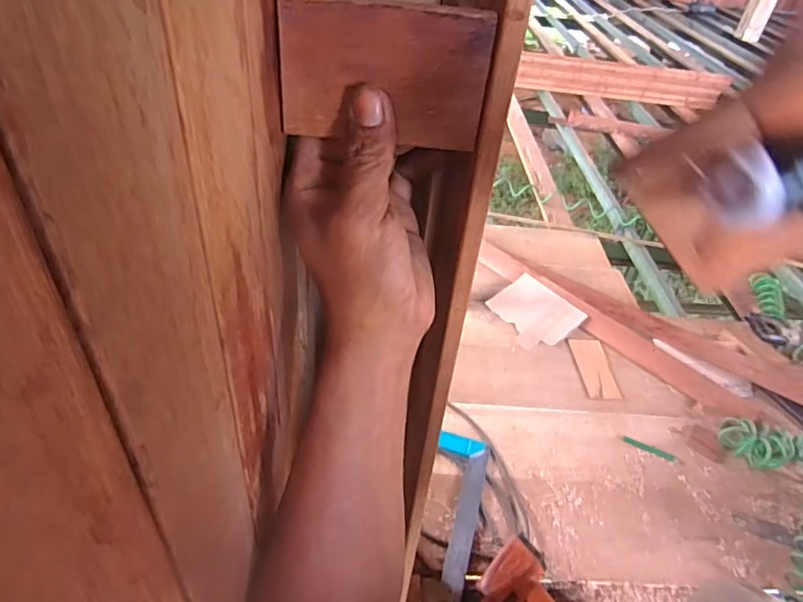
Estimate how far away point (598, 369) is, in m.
1.267
